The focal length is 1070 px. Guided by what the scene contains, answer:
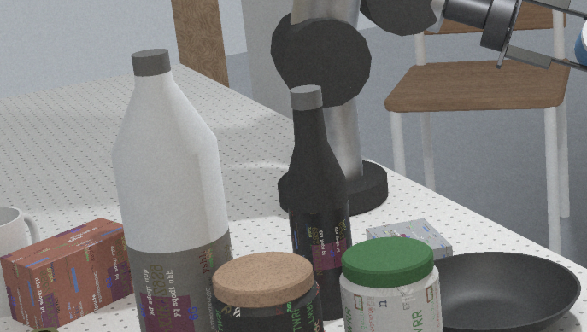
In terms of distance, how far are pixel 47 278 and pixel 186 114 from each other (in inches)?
13.07

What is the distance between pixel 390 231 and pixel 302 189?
203 mm

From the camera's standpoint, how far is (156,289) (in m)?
0.880

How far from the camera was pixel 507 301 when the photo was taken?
41.53 inches

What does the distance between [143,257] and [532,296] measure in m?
0.400

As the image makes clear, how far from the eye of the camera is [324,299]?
3.477 feet

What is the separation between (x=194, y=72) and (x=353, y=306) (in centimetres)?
145.0

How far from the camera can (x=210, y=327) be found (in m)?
0.892

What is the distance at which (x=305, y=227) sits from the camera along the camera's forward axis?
1040mm

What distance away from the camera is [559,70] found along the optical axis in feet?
9.205

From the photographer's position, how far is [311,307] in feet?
2.763

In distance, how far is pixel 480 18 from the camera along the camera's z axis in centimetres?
140.2

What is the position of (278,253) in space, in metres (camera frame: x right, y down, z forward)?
(-0.013, 0.073, 0.888)

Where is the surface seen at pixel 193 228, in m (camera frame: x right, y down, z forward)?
(-0.081, 0.050, 0.864)

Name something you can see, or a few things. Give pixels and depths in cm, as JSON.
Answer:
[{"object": "jar", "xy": [392, 310], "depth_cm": 84.2}]
